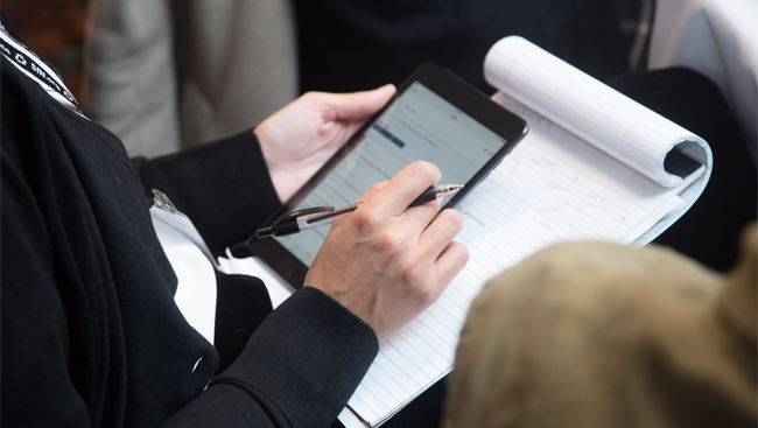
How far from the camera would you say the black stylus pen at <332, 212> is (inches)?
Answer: 15.9 inches
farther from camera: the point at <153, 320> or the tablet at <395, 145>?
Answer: The tablet at <395, 145>
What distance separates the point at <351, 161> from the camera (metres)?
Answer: 0.464 metres
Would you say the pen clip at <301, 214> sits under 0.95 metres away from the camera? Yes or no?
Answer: Yes
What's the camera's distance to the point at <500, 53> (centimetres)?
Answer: 45.1 centimetres
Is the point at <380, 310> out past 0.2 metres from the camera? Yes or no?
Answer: Yes
